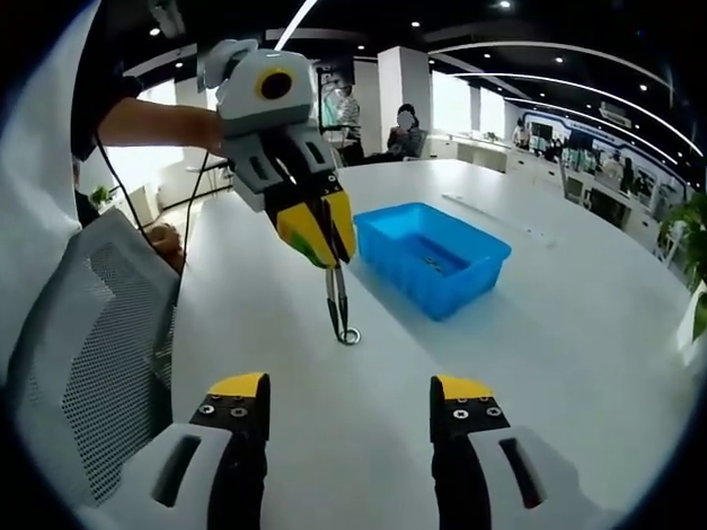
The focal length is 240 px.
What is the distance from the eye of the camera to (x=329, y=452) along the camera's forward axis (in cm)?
11.8

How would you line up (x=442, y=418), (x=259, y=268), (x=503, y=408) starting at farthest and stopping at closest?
(x=259, y=268) → (x=503, y=408) → (x=442, y=418)

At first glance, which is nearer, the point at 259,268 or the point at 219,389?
the point at 219,389

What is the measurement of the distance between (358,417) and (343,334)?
79mm

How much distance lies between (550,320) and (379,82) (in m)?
4.839

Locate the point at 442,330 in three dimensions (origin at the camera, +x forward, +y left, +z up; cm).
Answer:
(20.4, -8.2, -6.1)

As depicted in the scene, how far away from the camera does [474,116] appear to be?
4.211 meters

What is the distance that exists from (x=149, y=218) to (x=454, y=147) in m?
4.700

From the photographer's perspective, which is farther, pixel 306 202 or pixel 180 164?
pixel 180 164

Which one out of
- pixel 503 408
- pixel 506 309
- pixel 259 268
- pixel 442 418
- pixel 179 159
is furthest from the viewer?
pixel 179 159

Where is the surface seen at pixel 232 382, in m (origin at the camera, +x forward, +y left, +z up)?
(0.088, 0.054, -0.053)

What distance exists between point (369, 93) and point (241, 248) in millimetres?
4572

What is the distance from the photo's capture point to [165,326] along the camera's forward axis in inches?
8.92

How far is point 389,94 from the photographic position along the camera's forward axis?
3.450 m

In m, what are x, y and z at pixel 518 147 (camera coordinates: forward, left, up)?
(3.792, -3.573, 2.584)

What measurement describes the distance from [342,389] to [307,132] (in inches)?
8.09

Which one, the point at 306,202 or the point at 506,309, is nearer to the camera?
the point at 306,202

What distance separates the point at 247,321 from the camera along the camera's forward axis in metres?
0.222

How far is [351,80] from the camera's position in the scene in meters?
1.458

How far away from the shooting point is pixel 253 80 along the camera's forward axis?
0.117m

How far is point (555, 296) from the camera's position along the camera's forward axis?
0.735ft

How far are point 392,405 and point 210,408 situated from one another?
125mm

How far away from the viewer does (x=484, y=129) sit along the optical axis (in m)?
4.314
